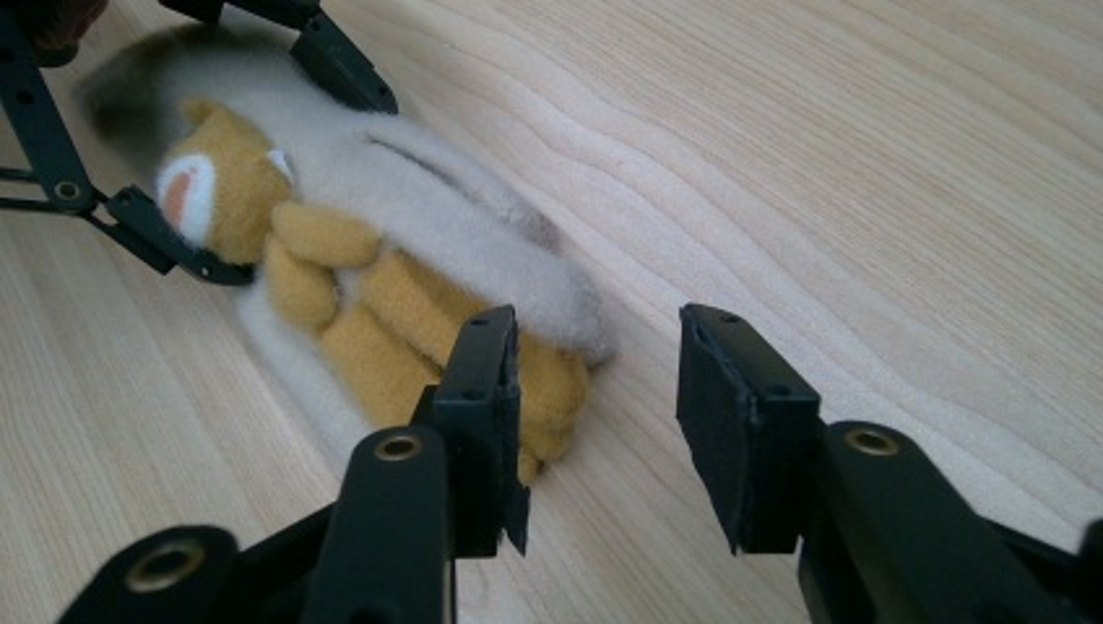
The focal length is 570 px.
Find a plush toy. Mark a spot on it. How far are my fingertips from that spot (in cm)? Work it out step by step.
Where the fingertips would meet: pixel (595, 344), depth ≈ 11.2 cm
Plush toy: pixel (391, 240), depth ≈ 14.8 cm
Ahead = object depth - fingertip depth = 14.8 - 11.2 = 3.6 cm
Right of the fingertips ≈ -5.0 cm
Down from the fingertips ≈ -2.5 cm
Straight-line distance = sqrt(ahead^2 + right^2 + down^2) = sqrt(3.6^2 + (-5.0)^2 + (-2.5)^2) = 6.6 cm
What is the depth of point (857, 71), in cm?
19.7
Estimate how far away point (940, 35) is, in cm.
19.8
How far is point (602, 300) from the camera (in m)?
0.174
